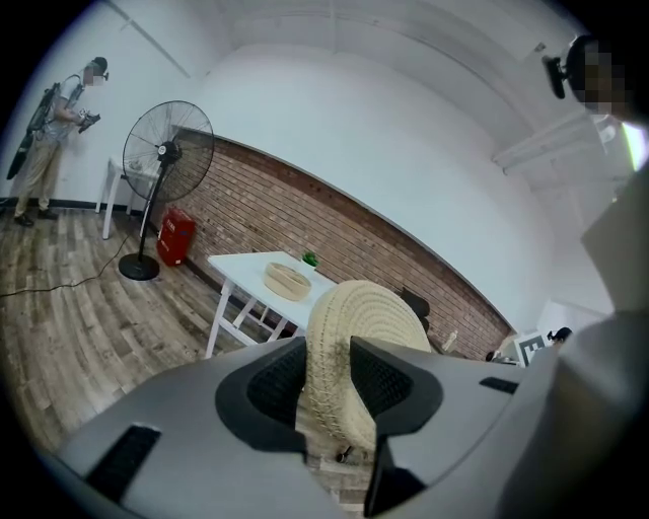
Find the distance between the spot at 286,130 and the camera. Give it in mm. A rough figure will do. 1088 mm.
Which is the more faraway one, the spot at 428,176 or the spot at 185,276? The spot at 185,276.
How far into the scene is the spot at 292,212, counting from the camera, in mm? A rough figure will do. 1283 mm.
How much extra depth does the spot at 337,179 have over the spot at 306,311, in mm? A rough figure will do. 499 mm.
